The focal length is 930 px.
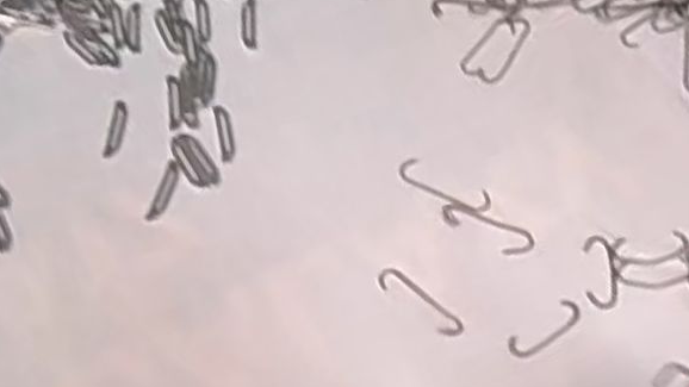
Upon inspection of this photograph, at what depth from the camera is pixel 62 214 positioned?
41.7 cm

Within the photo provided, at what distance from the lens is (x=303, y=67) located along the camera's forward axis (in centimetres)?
45.4

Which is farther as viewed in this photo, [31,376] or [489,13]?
[489,13]

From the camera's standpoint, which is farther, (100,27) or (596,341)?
(100,27)

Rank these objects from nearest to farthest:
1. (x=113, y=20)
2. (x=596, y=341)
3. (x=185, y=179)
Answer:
1. (x=596, y=341)
2. (x=185, y=179)
3. (x=113, y=20)

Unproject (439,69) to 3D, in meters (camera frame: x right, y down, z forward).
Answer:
(0.046, -0.060, 0.451)

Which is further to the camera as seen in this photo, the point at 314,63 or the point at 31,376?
the point at 314,63

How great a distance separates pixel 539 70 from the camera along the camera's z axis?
0.448 meters

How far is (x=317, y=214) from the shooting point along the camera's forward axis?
0.414m

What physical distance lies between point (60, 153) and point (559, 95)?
0.236 meters

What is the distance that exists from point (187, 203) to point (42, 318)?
0.081 metres

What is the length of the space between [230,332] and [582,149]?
18.0cm

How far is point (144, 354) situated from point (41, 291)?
56 millimetres

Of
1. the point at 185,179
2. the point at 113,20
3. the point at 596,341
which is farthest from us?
the point at 113,20

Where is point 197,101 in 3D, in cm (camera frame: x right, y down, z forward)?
(-7.1, -4.4, 44.5)

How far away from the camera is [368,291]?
397mm

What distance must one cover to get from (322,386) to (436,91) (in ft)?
0.505

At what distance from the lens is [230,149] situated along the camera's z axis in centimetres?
43.3

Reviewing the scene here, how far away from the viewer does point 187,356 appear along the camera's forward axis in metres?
0.384

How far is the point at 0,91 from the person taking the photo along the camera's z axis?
0.451m

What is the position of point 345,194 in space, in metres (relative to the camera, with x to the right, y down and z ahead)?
(0.000, 0.001, 0.419)

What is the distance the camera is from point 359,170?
0.424 metres

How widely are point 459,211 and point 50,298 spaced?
0.183 metres
